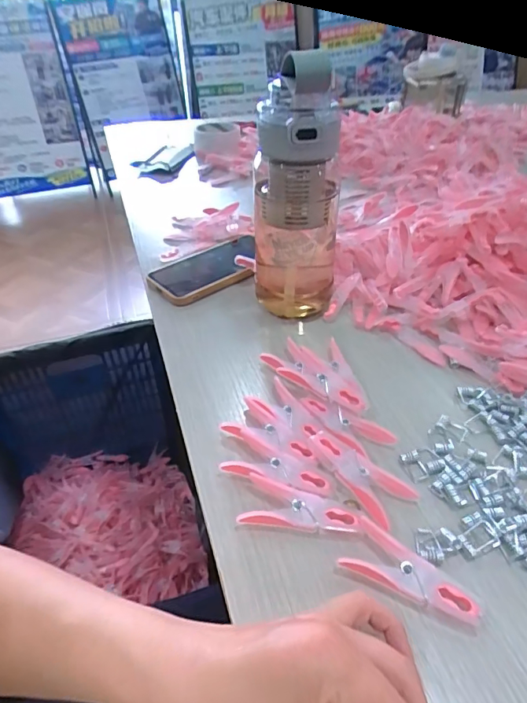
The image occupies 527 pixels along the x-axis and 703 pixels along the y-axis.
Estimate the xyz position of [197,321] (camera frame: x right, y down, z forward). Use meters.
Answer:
(-0.070, -0.032, 0.493)

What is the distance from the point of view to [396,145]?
2.474ft

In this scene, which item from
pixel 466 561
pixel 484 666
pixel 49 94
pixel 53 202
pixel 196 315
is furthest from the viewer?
pixel 53 202

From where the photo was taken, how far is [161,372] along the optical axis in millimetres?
1104

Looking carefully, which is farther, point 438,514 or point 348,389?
point 348,389

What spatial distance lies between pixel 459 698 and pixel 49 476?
1.08 m

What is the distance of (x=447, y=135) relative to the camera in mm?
799

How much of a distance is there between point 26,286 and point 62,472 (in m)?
1.06

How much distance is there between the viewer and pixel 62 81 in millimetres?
2423

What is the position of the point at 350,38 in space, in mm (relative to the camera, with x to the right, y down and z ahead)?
(215, -774, 1156)

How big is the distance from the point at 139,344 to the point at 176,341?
602mm

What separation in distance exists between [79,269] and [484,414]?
73.74 inches

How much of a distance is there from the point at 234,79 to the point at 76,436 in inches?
60.95

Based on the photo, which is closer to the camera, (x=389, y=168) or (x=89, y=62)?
(x=389, y=168)

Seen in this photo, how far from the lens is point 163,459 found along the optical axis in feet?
3.77

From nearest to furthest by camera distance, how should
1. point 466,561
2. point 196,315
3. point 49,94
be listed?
point 466,561 < point 196,315 < point 49,94

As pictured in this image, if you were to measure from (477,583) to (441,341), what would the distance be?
0.22 metres

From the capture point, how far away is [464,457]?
13.28 inches

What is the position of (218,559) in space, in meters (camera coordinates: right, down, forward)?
(-0.028, 0.131, 0.294)

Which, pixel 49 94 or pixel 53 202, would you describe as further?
pixel 53 202

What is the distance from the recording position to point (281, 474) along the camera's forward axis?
32.5 centimetres

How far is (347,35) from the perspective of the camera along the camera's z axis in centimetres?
112.4

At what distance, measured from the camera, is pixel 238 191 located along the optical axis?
0.77 meters
